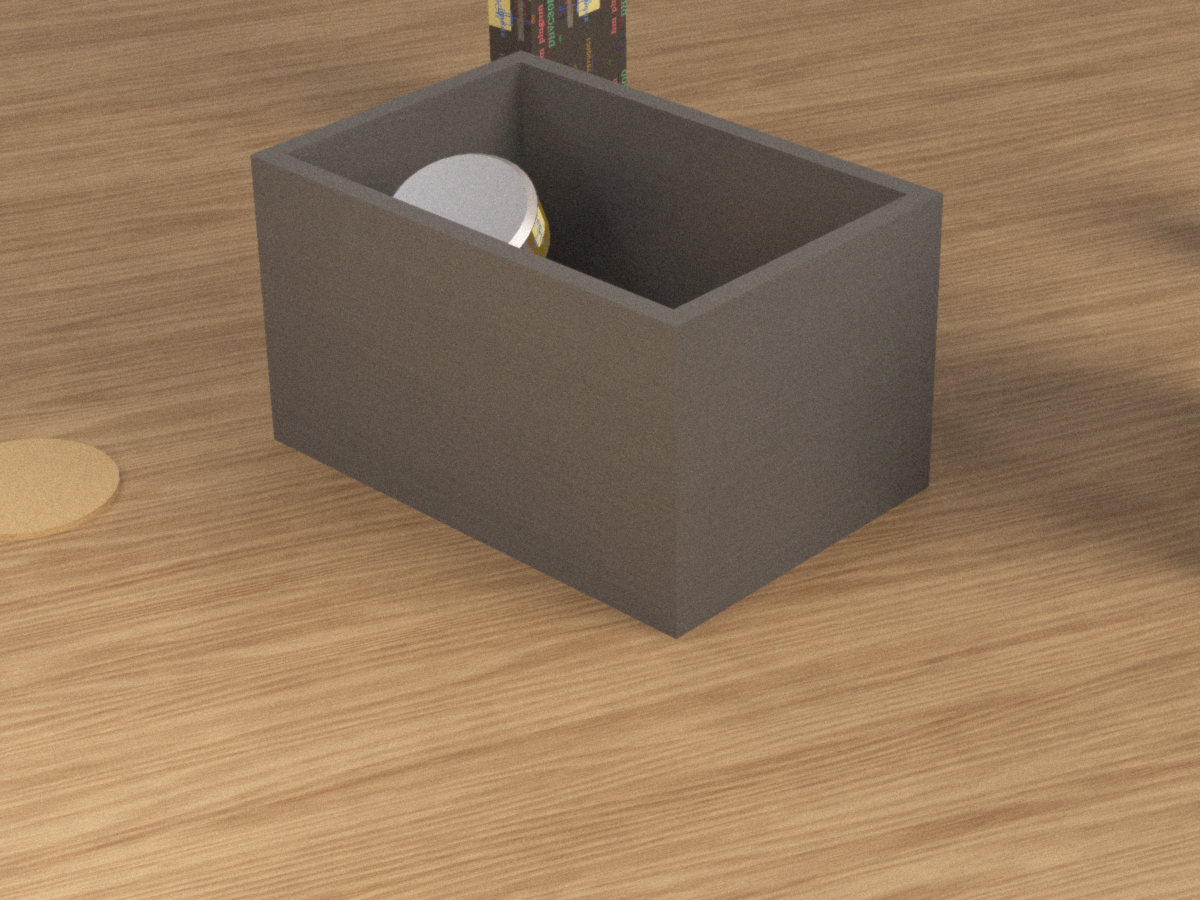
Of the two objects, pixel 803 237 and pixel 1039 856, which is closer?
pixel 1039 856

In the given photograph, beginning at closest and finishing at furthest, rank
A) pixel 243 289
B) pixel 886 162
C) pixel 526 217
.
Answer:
pixel 526 217, pixel 243 289, pixel 886 162

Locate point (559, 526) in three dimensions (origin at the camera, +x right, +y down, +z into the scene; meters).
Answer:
(-0.020, 0.038, 1.375)

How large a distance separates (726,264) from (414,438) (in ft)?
0.657

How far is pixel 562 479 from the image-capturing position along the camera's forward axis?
1360mm

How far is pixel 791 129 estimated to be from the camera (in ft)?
6.230

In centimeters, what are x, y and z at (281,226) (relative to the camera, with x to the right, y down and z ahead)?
(-16.7, -11.7, 144.7)

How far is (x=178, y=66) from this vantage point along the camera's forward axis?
202.0 centimetres

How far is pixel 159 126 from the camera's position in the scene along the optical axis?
6.303 feet

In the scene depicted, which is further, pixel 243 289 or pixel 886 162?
pixel 886 162

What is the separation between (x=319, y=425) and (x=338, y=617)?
0.521 feet

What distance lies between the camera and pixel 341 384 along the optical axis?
146.1 centimetres

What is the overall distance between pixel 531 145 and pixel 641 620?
1.117 ft

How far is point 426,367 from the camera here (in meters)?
1.404

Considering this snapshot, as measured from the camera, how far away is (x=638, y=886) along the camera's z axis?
3.860 ft

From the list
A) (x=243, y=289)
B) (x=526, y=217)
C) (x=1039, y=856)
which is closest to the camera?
(x=1039, y=856)

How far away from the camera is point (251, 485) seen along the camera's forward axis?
148.1 centimetres

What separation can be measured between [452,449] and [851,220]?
23.6 cm

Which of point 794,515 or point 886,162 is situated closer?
point 794,515

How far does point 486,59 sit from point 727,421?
773 mm

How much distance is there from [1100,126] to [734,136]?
1.705 feet

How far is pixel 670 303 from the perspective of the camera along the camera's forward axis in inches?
60.60

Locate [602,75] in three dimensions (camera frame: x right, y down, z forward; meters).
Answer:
(0.002, -0.249, 1.837)
